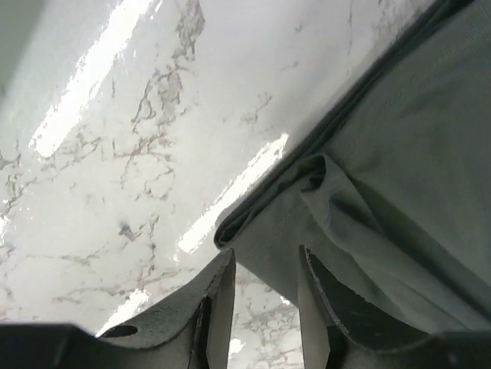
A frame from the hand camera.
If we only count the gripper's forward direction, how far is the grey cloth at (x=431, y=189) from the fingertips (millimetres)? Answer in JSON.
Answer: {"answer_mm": 71}
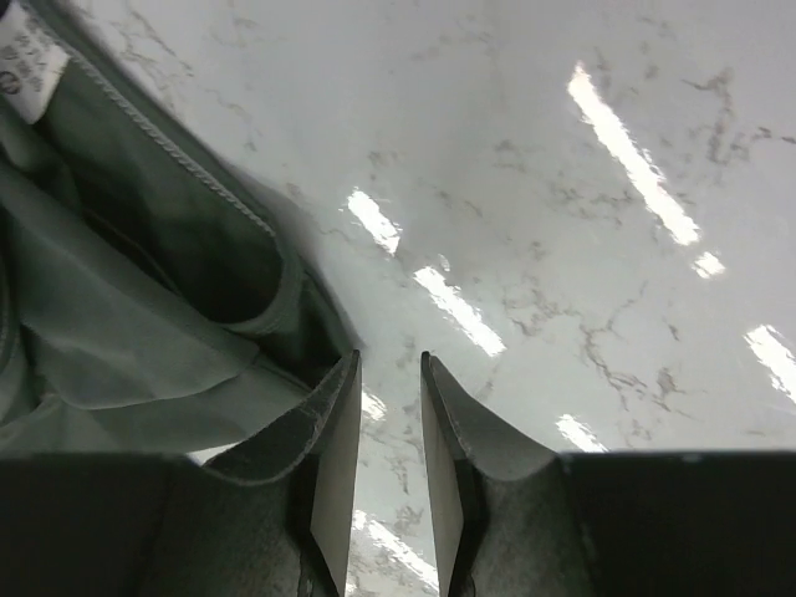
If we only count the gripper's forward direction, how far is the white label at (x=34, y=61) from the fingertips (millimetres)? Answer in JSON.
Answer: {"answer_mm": 80}
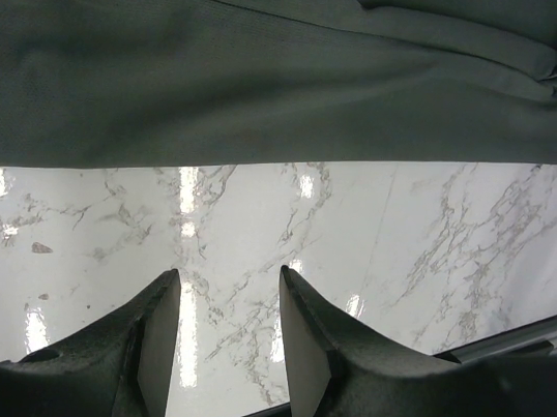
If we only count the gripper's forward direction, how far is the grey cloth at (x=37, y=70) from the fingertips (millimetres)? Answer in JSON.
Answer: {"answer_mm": 87}
